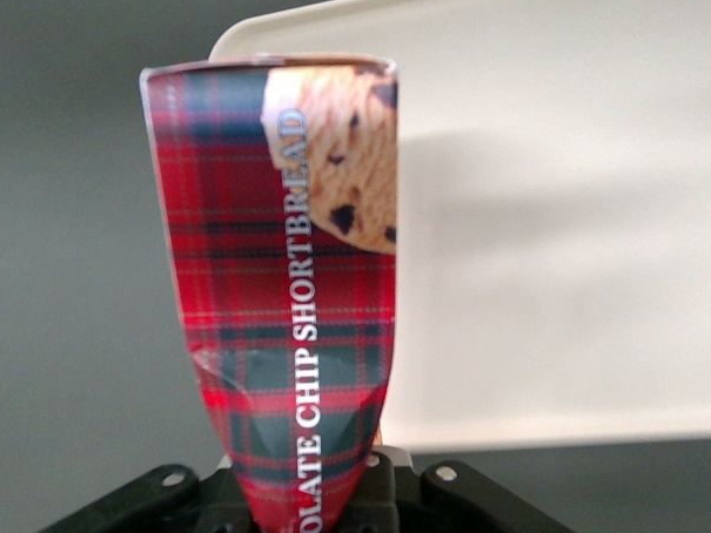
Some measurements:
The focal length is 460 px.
Which of these is closer to the viewer: the spot at pixel <178, 201> or the tray at <561, 221>? Write "absent" for anything that's not in the picture.
Answer:
the spot at pixel <178, 201>
What's the camera's distance to the red cookie box at <292, 304>? Write "absent" for anything that's not in the picture.
Answer:
0.078 m
Can you tell if the spot at pixel <132, 202> is more than 0.61 m away from the camera? Answer yes or no.
Answer:
no
